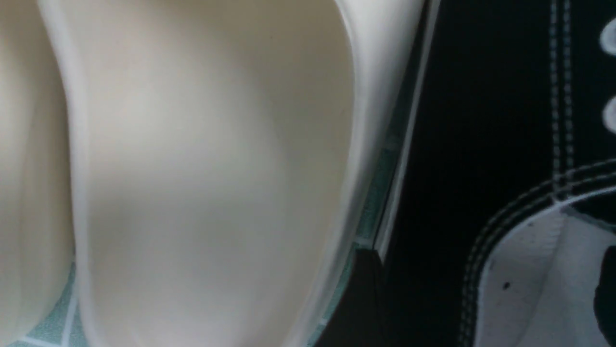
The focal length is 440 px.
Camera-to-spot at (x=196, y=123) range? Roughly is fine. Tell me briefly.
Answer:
Its depth is about 159 mm.
